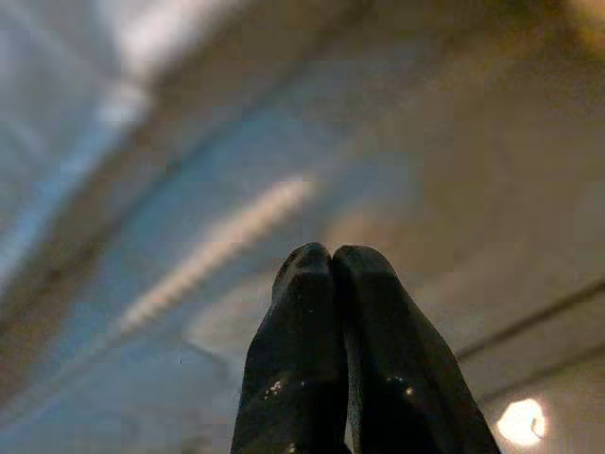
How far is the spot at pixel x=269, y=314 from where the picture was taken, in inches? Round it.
Approximately 3 in.
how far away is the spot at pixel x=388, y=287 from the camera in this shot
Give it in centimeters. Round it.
The depth is 7 cm.
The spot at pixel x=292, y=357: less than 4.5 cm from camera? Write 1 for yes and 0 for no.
0
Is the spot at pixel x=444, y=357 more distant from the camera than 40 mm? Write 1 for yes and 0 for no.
1
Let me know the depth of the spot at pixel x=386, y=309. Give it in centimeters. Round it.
7 cm, roughly.
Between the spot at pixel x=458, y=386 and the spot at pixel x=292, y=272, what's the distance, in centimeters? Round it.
Around 4 cm.
